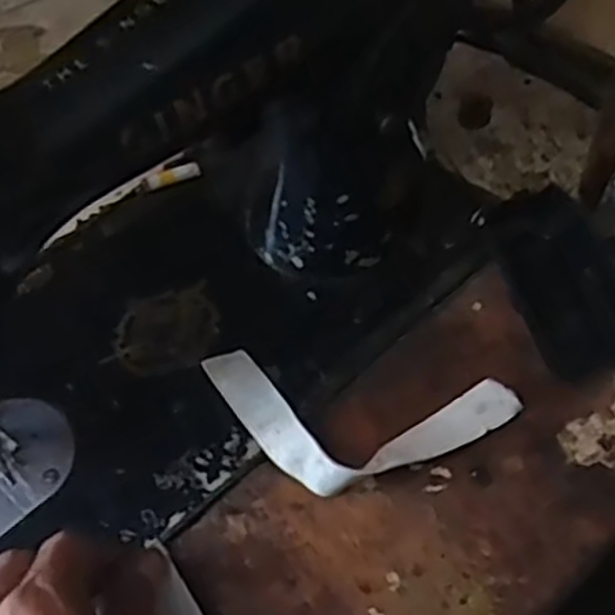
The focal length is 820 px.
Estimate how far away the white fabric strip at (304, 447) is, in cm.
40.3
